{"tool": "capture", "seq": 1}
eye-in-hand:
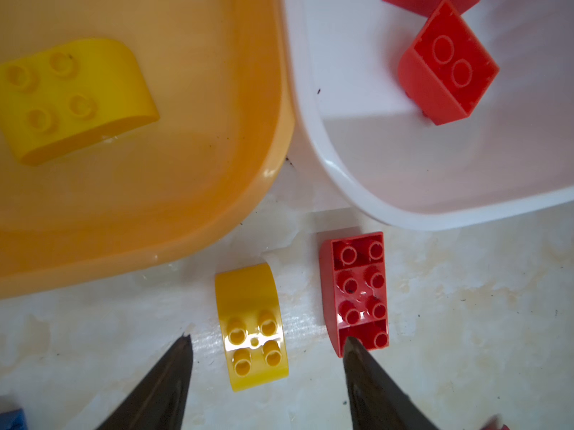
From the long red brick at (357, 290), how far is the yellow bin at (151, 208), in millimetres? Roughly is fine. I get 118 millimetres.
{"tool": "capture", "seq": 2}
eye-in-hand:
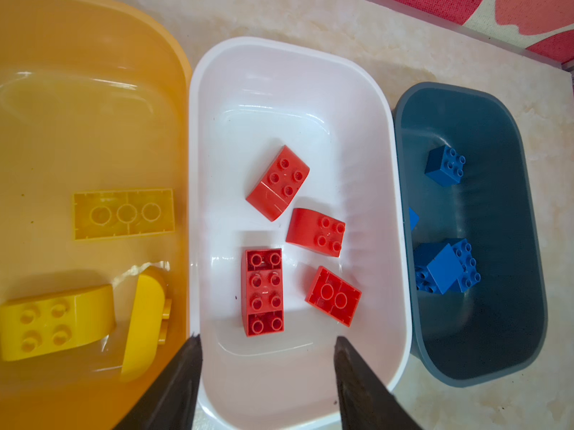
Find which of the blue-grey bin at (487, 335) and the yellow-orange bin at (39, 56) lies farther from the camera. I think the blue-grey bin.
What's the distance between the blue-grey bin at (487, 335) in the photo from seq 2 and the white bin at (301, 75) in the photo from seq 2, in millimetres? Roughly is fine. It comes to 311 millimetres.
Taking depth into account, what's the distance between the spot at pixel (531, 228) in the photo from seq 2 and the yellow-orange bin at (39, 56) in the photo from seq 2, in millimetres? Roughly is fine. That's roughly 445 millimetres.
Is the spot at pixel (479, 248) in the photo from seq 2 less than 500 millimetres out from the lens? yes
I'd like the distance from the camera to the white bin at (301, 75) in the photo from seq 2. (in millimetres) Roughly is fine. Approximately 199 millimetres.
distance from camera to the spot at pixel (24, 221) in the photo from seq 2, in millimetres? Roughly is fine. Its depth is about 158 millimetres.
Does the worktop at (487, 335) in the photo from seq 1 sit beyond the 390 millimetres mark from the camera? no
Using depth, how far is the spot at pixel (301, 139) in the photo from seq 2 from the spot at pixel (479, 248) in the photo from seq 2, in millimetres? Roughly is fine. It comes to 240 millimetres.
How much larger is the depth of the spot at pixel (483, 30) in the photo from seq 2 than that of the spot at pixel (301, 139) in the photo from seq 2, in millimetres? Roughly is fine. Approximately 162 millimetres.
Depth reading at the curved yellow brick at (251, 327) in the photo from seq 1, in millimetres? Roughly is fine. Estimated at 125 millimetres.
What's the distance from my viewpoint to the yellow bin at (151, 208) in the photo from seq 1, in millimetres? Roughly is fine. It's roughly 119 millimetres from the lens.
